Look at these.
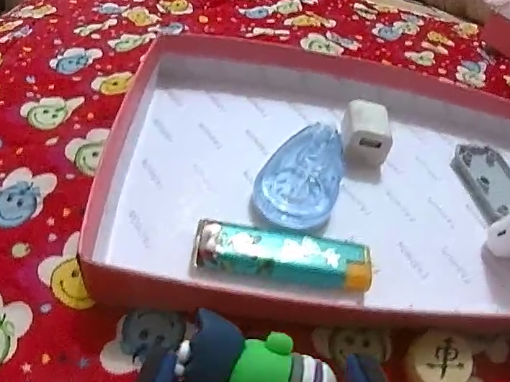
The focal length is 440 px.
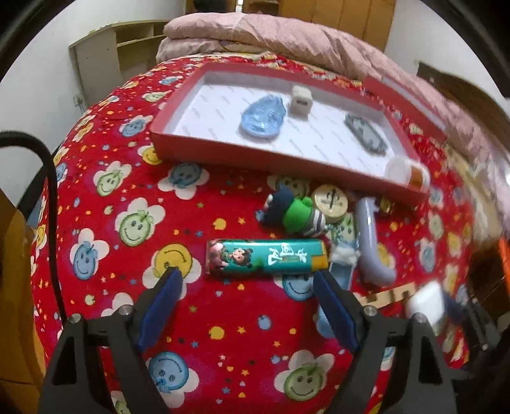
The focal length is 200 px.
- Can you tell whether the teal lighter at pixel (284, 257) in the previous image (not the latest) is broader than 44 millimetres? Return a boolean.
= false
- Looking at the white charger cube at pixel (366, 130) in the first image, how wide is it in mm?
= 28
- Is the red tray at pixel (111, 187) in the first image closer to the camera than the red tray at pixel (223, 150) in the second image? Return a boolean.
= false
